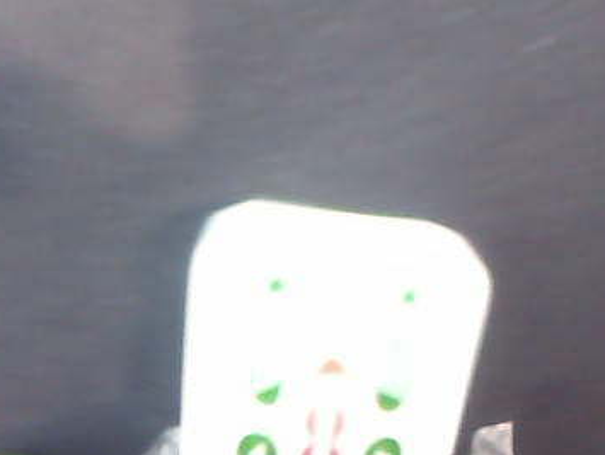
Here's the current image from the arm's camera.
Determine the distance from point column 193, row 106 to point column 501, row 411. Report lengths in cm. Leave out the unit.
6.9
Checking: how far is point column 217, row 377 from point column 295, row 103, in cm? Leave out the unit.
3.9
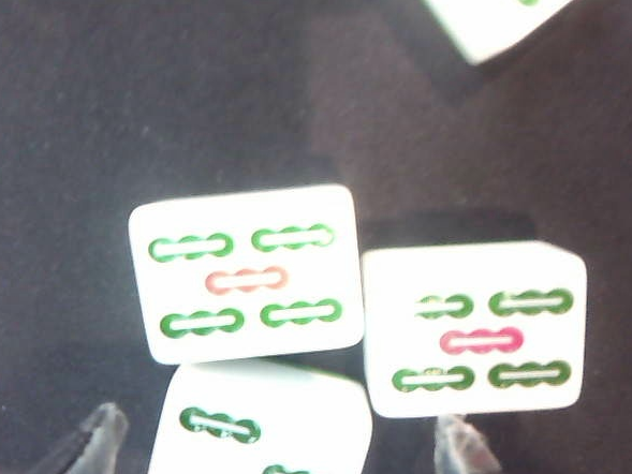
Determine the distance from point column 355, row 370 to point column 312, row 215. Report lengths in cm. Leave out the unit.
4.9
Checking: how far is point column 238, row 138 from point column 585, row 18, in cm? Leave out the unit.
8.6
